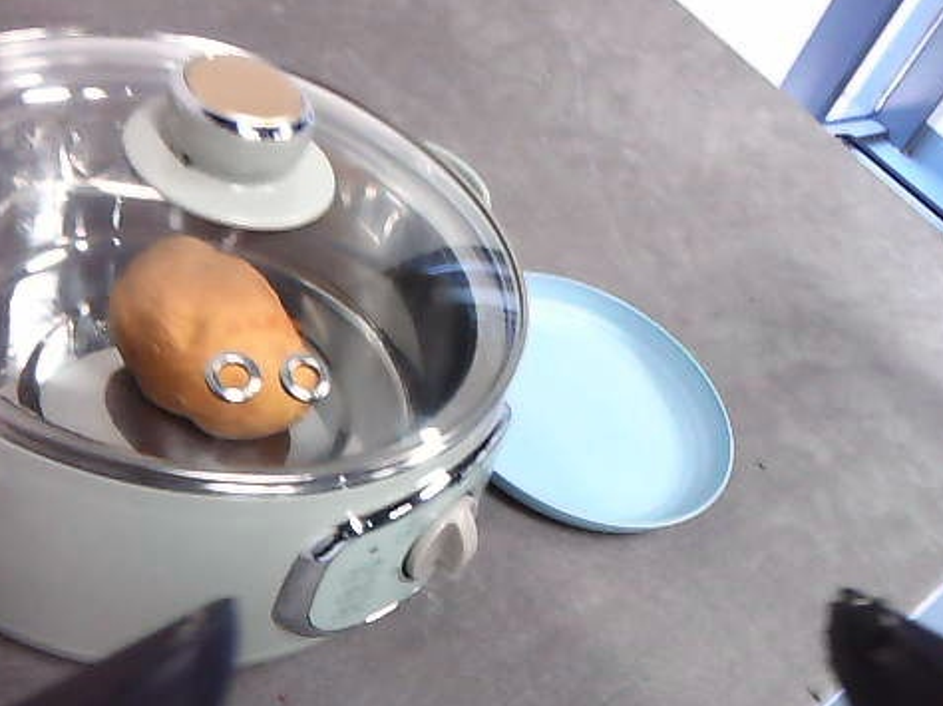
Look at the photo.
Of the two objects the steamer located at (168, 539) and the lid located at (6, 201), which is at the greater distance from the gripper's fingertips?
the lid
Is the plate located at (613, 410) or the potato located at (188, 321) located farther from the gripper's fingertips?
the plate
